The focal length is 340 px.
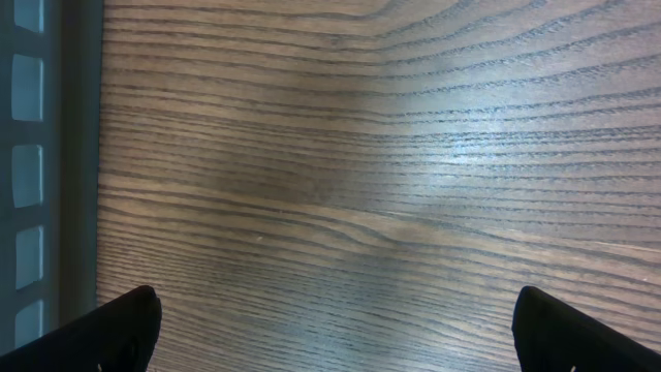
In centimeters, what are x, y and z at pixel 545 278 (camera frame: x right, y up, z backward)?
(10.9, -4.6, -16.9)

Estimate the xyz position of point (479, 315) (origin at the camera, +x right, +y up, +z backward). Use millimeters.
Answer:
(78, -68, -175)

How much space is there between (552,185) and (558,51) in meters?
0.06

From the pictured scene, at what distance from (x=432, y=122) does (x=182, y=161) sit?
0.14 meters

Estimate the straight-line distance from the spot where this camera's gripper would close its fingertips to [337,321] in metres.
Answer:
0.10

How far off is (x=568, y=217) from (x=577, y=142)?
0.04m

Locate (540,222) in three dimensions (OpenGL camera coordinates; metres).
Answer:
(0.104, -0.018, -0.166)

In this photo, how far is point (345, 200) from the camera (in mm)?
178

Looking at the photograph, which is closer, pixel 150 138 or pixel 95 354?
pixel 95 354

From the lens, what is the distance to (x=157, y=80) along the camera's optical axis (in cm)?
18.4

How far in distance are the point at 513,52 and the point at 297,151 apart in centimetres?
11.6

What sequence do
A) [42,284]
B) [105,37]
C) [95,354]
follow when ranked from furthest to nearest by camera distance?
[105,37], [42,284], [95,354]

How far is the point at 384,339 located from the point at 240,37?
7.07 inches

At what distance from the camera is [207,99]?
18.1 cm

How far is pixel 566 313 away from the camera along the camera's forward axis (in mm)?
74

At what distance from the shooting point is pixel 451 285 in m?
0.17

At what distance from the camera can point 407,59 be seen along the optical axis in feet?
0.54

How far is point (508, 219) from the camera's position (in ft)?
0.55

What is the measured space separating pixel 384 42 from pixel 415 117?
0.04 metres

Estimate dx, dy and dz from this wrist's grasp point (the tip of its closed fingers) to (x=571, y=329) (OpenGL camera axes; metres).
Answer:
(0.051, 0.004, 0.026)

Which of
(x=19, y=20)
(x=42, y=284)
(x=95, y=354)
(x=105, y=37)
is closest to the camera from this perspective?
(x=95, y=354)

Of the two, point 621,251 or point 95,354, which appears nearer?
point 95,354

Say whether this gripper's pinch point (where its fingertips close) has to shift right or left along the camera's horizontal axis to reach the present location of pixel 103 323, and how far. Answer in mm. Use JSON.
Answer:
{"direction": "left", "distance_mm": 48}

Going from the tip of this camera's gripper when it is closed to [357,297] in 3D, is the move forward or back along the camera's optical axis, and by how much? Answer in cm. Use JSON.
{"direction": "forward", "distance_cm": 8.8}

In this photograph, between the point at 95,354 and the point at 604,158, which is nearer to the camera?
the point at 95,354

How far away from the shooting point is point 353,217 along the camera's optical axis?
178 millimetres

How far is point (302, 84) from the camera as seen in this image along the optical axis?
0.17 metres
